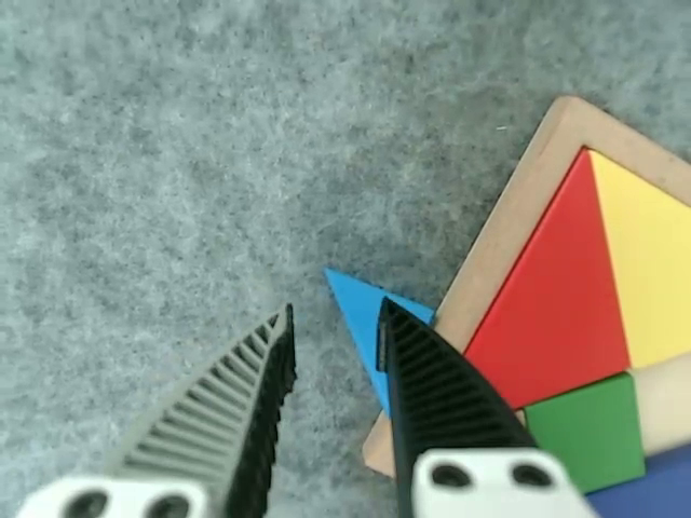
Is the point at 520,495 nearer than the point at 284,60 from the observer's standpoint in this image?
Yes

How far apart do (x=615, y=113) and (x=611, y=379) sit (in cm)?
7.8

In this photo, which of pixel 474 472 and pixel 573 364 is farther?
pixel 573 364

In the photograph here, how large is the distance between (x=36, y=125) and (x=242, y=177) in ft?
0.178

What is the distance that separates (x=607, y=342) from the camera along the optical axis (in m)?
0.142

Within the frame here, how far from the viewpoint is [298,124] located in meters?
0.134

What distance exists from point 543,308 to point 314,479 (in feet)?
0.284

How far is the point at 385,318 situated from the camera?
11.7 centimetres

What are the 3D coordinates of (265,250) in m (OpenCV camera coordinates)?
(-0.022, -0.003, 0.139)

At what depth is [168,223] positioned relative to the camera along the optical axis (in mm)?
136

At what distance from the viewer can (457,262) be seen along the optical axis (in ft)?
0.474

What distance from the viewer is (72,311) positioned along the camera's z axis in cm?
13.8

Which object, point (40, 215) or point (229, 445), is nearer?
point (229, 445)

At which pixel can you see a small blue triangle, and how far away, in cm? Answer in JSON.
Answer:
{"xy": [360, 314], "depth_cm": 13.8}

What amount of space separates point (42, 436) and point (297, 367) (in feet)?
0.253

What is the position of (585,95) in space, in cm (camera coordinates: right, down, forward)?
(6.9, -4.7, 14.0)

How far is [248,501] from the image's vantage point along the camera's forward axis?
8.2cm

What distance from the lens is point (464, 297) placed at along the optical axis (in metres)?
0.136
